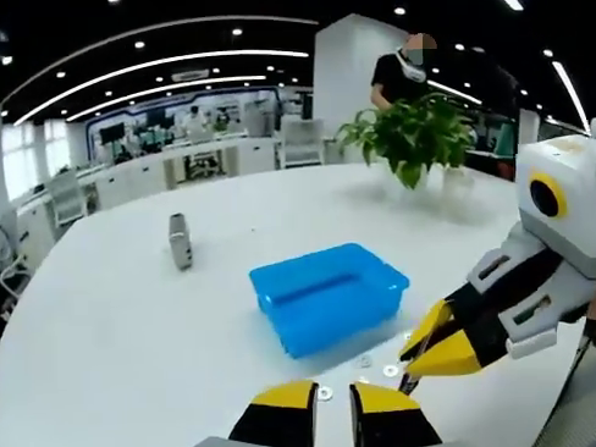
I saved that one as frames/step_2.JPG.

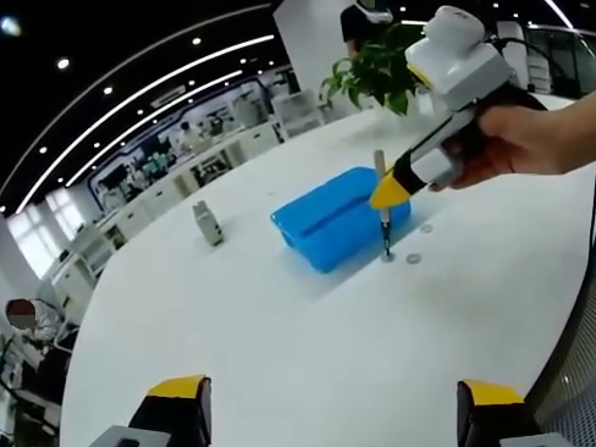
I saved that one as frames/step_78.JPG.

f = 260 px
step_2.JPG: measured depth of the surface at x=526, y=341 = 0.083 m
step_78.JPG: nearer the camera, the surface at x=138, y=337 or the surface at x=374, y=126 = the surface at x=138, y=337
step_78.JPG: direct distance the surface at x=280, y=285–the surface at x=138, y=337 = 0.278 m
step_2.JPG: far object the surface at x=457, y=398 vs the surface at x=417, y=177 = the surface at x=417, y=177
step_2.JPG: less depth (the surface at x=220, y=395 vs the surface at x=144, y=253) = the surface at x=220, y=395
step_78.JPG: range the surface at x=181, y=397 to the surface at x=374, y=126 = 0.936 m
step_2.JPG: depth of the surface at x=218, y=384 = 0.221 m
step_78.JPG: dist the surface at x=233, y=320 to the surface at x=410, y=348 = 0.207 m
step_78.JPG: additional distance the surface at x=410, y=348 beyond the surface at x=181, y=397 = 0.101 m
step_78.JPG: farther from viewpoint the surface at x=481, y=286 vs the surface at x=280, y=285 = the surface at x=280, y=285
